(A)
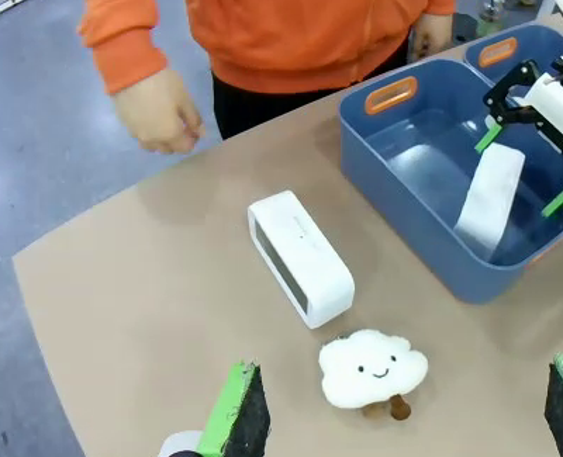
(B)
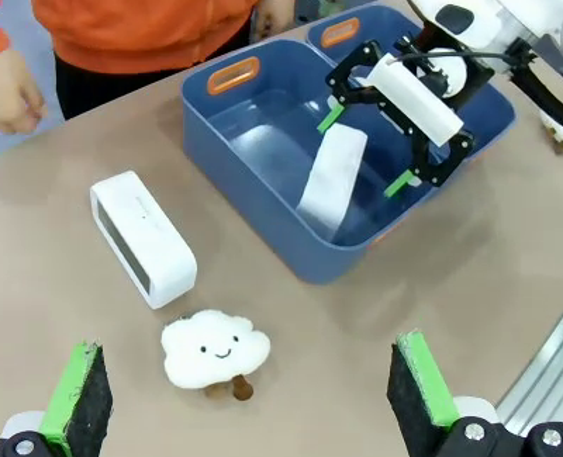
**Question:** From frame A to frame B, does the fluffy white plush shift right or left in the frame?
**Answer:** left

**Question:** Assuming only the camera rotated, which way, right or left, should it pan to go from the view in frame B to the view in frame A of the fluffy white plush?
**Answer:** left

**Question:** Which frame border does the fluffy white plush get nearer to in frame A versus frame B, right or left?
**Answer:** right

